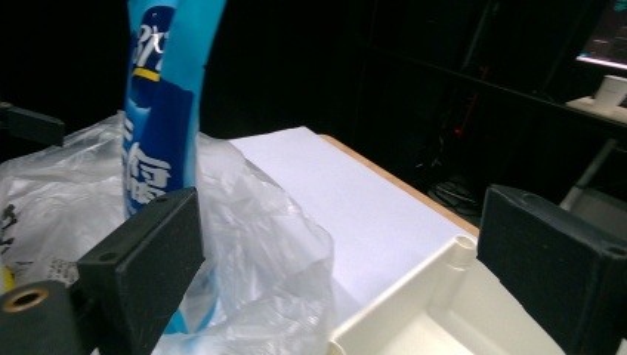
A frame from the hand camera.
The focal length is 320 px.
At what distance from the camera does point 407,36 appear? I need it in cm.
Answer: 161.8 cm
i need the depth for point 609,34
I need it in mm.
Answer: 1205 mm
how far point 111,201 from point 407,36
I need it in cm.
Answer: 162.8 cm
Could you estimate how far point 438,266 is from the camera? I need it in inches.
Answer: 10.7 in
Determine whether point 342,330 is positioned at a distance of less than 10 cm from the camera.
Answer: no
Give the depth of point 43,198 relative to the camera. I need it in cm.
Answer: 29.0 cm
